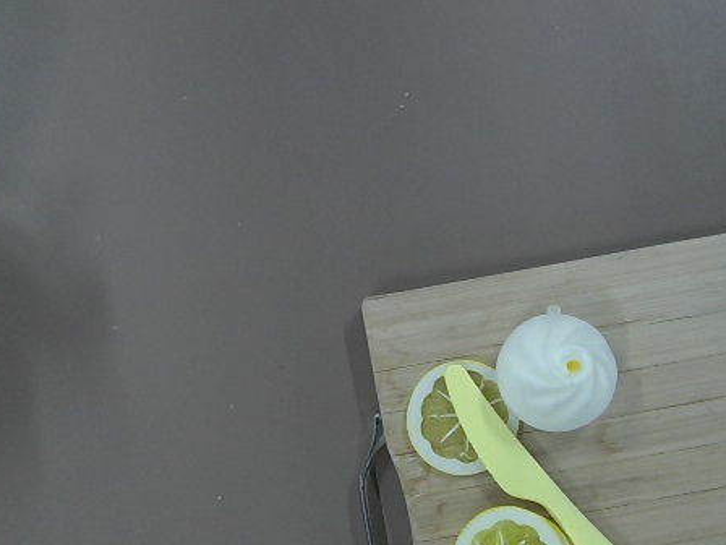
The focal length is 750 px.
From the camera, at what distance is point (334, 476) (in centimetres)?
39.4

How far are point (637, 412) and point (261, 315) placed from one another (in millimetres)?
207

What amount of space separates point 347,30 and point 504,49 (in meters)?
0.093

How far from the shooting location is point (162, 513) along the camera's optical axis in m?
0.391

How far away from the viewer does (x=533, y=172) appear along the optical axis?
16.99 inches

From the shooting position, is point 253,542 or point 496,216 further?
point 496,216

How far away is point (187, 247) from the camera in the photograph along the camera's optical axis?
42.4 centimetres

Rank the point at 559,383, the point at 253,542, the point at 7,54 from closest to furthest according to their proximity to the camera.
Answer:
the point at 559,383 < the point at 253,542 < the point at 7,54

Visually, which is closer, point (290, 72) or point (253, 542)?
point (253, 542)

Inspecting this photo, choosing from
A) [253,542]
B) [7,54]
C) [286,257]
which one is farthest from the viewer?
[7,54]

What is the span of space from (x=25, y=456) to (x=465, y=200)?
0.910 ft

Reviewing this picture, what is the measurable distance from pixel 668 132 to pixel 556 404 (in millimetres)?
184

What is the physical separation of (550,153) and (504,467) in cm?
18.0

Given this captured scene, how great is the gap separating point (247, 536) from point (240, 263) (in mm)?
147

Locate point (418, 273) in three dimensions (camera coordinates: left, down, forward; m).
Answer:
(-0.031, 0.001, 0.419)

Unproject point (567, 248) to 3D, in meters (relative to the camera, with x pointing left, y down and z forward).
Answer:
(-0.115, -0.013, 0.422)

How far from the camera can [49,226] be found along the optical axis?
0.427 m

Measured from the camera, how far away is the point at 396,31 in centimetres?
45.2

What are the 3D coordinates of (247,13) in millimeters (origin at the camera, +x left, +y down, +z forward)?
(68, -152, 455)

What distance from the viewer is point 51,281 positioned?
420 millimetres

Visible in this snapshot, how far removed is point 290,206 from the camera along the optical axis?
0.428 m

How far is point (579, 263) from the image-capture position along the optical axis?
1.336 ft

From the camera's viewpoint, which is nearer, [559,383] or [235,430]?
[559,383]
